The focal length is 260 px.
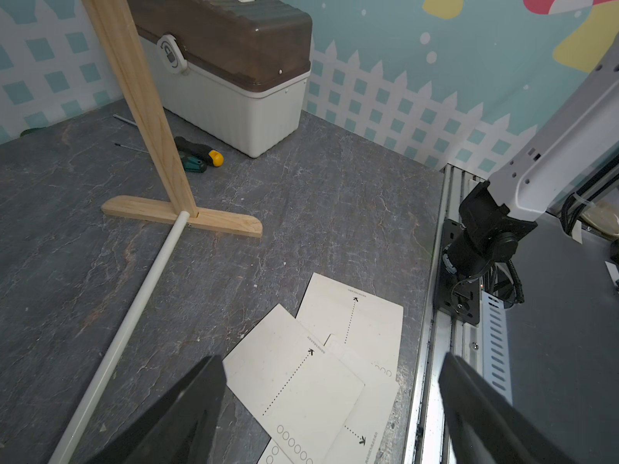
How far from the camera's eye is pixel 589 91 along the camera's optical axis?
23.1 centimetres

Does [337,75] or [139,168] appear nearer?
[139,168]

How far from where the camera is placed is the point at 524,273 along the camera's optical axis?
450mm

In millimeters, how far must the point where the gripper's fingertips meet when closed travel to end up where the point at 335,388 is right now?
236

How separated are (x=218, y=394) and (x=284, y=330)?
24.2cm

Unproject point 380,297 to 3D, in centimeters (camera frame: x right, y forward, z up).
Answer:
(10.8, 38.0, -9.1)

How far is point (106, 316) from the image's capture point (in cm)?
31.7

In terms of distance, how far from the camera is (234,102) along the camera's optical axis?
1.484 ft

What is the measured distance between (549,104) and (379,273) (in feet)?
1.585

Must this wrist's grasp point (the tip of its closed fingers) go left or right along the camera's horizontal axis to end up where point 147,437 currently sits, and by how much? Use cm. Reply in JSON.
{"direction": "left", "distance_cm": 4.5}

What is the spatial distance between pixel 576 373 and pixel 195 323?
528 millimetres

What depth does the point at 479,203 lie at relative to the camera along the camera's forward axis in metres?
0.344

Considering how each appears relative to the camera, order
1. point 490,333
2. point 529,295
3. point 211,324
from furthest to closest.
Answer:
point 529,295
point 490,333
point 211,324

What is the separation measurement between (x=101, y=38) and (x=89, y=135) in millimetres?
359

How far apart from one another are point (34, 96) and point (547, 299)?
0.959 metres

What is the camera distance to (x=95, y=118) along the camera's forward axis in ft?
1.720

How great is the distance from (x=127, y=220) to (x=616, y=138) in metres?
0.596

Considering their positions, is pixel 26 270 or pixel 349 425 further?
pixel 26 270

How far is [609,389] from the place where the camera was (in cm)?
33.9

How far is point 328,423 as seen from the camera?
0.278 metres

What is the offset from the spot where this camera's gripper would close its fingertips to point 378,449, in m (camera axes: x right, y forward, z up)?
(0.065, 0.175, -0.165)

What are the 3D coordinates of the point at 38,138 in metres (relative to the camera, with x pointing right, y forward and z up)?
(-0.450, 0.468, 0.147)

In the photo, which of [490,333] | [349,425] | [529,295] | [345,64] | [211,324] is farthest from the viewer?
[345,64]

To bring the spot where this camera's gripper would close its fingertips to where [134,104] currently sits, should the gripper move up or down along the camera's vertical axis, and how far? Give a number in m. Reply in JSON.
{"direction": "up", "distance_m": 0.164}

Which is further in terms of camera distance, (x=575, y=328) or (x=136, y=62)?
(x=575, y=328)

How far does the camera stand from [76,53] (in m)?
0.521

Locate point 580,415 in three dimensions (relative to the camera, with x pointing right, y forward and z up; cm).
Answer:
(35.3, 31.5, -22.4)
